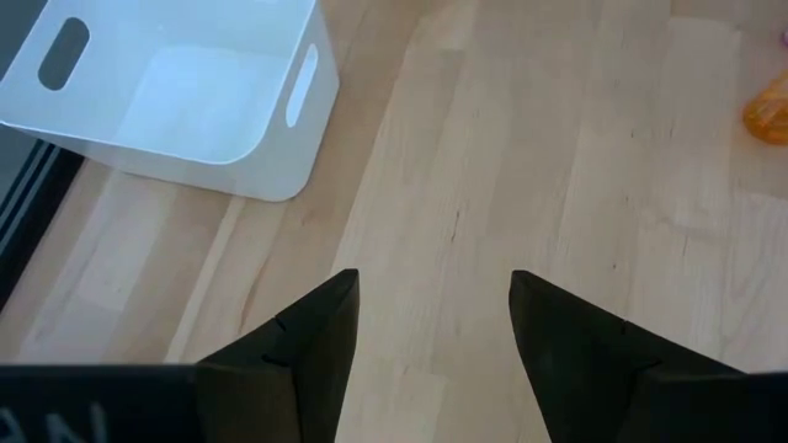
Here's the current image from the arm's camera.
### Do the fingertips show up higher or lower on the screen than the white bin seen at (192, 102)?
lower

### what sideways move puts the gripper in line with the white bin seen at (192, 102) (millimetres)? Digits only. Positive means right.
-183

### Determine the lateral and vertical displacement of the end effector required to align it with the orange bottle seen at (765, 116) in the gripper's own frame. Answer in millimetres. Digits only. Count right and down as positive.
224, -35

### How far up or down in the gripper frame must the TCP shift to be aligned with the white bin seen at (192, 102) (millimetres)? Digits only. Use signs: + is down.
-39

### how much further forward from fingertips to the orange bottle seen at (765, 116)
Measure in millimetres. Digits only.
165

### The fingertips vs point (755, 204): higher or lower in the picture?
lower

